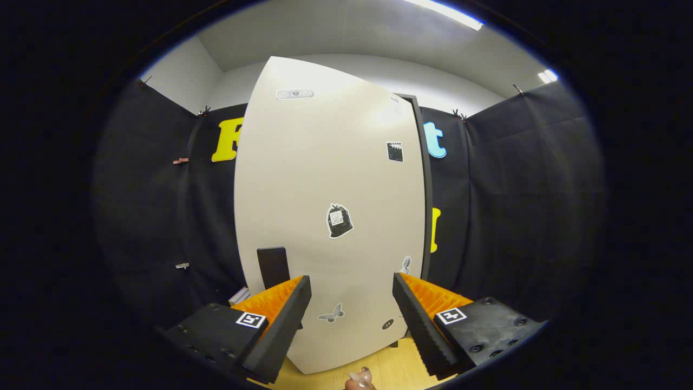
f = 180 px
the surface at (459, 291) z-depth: 0.905 meters
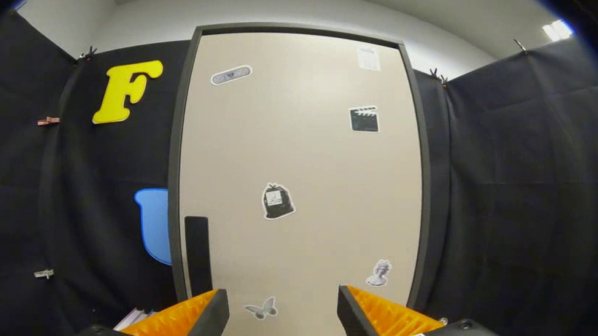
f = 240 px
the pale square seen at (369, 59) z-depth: 0.351 meters
